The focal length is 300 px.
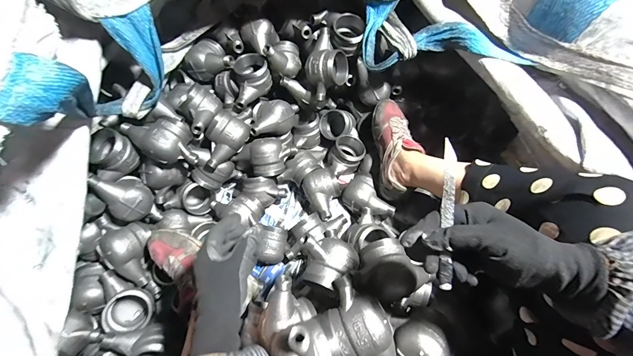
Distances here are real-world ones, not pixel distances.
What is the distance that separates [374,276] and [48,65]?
0.525 m

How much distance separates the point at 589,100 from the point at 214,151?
689 millimetres

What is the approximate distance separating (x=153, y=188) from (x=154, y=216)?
0.207 feet

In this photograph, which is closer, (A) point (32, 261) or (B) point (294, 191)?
(A) point (32, 261)

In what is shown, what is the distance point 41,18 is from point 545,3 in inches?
29.78

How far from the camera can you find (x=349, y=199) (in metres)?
0.705

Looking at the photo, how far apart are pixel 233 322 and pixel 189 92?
21.29 inches

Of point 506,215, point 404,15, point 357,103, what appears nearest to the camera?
point 506,215

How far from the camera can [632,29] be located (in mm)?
425

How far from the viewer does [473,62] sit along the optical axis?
553 millimetres

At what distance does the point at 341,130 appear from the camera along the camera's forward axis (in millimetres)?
817

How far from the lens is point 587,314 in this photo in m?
0.273

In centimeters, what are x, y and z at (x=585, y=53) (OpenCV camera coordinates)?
(41.5, -19.1, 46.1)

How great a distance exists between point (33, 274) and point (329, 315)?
0.516m

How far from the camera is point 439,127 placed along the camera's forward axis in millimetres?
813

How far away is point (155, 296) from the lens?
646 mm

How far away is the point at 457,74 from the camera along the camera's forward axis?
68.2 centimetres

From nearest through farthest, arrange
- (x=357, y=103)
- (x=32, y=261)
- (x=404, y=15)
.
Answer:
1. (x=32, y=261)
2. (x=404, y=15)
3. (x=357, y=103)

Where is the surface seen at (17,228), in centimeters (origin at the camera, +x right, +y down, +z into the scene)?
(-50.7, 8.6, 50.5)

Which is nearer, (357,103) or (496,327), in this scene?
(496,327)

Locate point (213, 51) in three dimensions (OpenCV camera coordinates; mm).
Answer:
(-255, -314, 739)

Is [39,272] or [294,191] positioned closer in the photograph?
[39,272]

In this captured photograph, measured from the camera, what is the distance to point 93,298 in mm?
599
